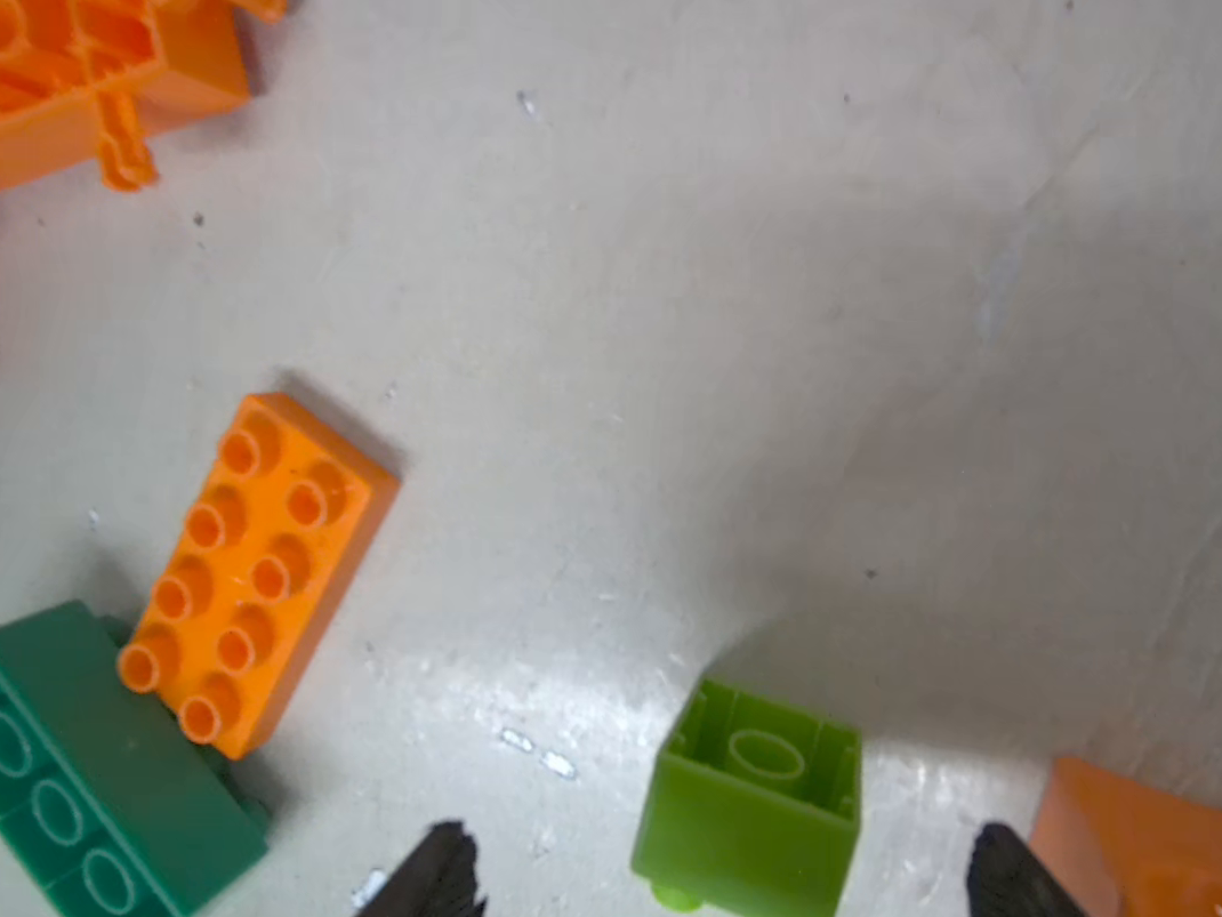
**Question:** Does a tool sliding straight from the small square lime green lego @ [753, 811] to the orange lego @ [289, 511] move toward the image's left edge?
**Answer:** yes

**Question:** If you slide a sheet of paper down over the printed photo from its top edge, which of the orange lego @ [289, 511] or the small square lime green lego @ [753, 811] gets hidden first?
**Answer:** the orange lego

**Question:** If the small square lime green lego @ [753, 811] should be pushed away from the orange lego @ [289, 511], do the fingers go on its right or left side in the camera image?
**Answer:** left

